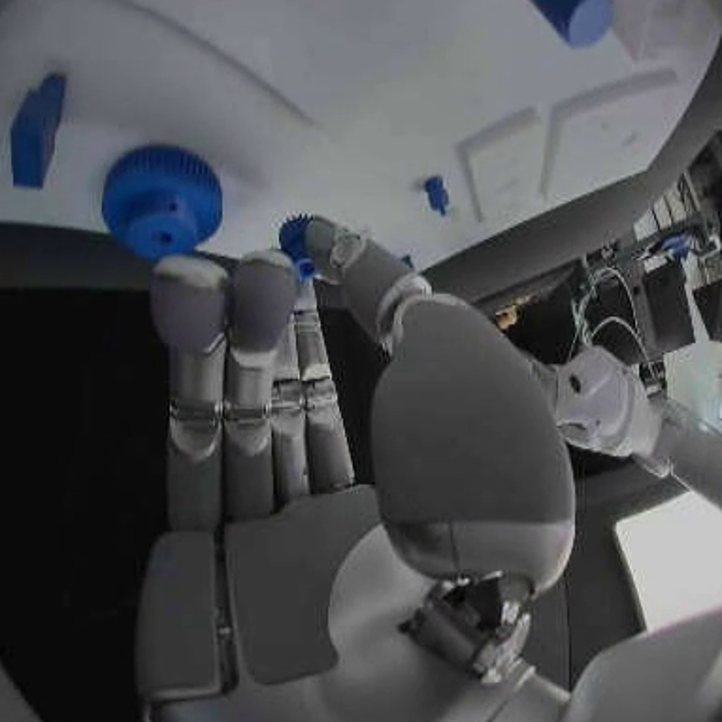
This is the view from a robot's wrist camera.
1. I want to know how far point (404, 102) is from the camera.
0.089 meters
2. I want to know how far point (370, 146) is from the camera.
0.112 meters
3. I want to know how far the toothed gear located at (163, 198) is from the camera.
0.080 meters
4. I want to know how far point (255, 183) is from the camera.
0.114 meters
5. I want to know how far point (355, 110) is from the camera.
0.087 meters
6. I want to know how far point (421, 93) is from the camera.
0.085 meters
